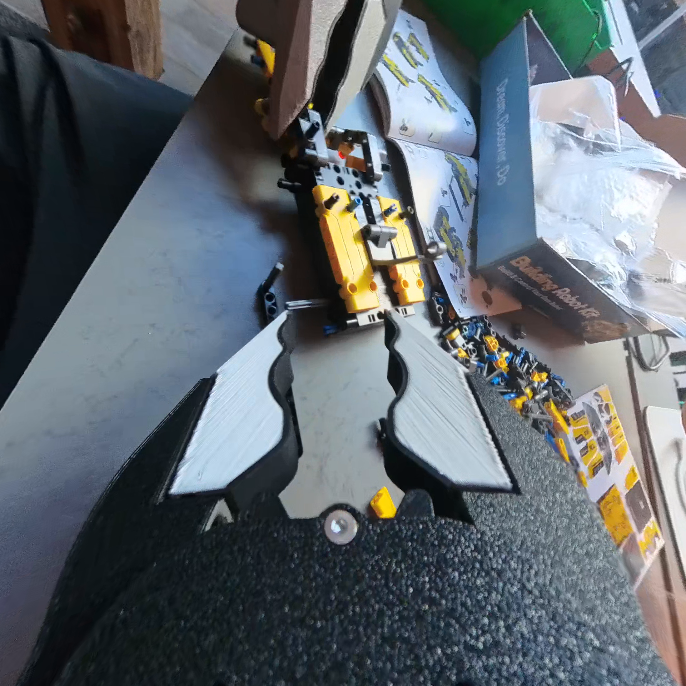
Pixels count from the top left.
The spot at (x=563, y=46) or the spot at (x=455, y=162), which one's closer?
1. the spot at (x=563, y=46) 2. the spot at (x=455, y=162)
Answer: 2
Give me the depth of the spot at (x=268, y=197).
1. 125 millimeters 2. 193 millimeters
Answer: 2
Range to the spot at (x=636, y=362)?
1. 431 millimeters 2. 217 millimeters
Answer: 1
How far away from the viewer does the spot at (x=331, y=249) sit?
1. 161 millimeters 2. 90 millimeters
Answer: 1
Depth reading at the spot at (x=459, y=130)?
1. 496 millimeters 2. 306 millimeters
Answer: 2
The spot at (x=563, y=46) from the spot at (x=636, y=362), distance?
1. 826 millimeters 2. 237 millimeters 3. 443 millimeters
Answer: 3
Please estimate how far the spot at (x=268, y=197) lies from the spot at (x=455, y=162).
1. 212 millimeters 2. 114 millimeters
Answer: 1
